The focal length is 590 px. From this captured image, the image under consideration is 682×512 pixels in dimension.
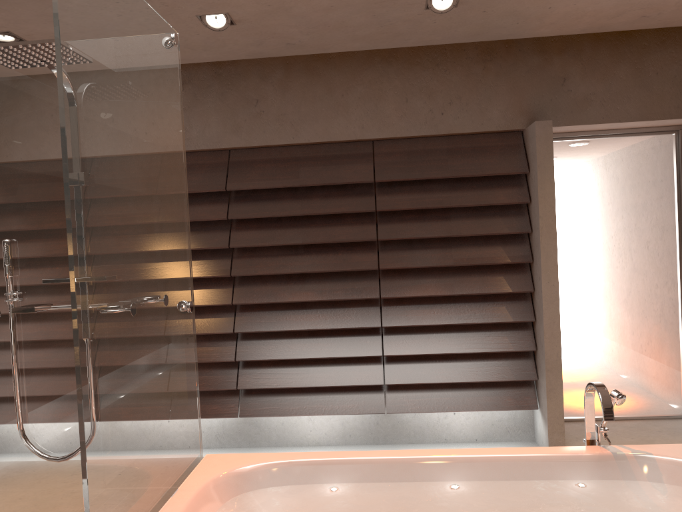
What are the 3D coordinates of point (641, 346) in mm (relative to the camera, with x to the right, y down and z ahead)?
(2070, 623, 4075)

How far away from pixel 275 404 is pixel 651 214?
9.39 feet

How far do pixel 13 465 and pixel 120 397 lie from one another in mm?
1142

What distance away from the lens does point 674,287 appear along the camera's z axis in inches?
159

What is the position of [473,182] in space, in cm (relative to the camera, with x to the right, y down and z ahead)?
(87, -48, 385)

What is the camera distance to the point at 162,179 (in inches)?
83.1

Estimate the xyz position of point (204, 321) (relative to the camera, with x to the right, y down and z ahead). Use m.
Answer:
(-0.92, 0.44, 3.98)

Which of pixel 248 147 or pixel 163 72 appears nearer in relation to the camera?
pixel 163 72

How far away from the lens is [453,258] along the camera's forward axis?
382 centimetres

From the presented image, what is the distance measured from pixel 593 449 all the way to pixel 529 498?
14.6 inches

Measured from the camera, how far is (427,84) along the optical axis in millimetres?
3852

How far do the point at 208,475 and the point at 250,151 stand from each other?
240 cm

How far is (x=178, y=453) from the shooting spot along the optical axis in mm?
2137

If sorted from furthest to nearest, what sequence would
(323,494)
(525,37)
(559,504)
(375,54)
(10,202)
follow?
(375,54) → (525,37) → (10,202) → (323,494) → (559,504)

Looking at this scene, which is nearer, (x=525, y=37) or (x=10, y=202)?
(x=10, y=202)

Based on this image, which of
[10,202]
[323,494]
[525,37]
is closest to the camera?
[323,494]

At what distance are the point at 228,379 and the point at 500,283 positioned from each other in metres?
1.91

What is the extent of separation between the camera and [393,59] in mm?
3867

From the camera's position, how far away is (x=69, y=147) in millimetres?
1496

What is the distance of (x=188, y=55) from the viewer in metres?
3.57

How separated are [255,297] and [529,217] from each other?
73.4 inches

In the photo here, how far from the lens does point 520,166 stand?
3768 mm
